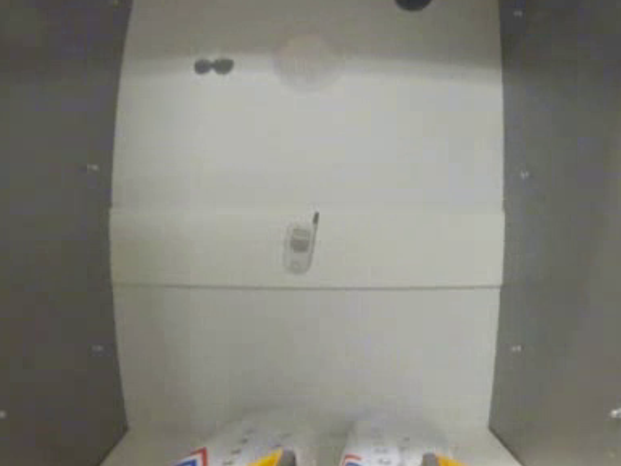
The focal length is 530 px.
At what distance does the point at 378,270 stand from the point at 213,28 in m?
0.28

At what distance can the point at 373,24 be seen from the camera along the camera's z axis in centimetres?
44.0

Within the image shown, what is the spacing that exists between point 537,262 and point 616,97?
0.16 meters

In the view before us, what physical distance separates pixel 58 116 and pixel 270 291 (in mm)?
228

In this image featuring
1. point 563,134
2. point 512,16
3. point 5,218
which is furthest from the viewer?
point 512,16

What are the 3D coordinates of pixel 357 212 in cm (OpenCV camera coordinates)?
(3.8, -2.0, 43.3)

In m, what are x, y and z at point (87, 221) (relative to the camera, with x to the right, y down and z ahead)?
(-0.170, -0.011, 0.378)

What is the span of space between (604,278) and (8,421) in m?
0.35

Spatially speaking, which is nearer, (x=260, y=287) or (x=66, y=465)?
(x=66, y=465)

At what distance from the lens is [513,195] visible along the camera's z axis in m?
0.41

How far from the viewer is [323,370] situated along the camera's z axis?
0.43 m

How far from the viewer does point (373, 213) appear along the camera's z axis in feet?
1.42

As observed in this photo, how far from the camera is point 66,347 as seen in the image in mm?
332

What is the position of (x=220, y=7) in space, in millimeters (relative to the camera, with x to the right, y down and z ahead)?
(-87, -232, 434)

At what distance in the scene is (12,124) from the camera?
0.848ft

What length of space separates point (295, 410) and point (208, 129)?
0.28m

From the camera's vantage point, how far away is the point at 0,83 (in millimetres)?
240

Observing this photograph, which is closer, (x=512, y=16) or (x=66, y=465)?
(x=66, y=465)

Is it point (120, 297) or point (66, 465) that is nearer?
point (66, 465)

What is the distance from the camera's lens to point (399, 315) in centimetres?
43.3

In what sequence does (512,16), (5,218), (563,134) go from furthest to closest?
(512,16) → (563,134) → (5,218)

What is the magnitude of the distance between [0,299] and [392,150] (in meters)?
0.32

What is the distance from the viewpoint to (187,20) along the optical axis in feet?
1.42
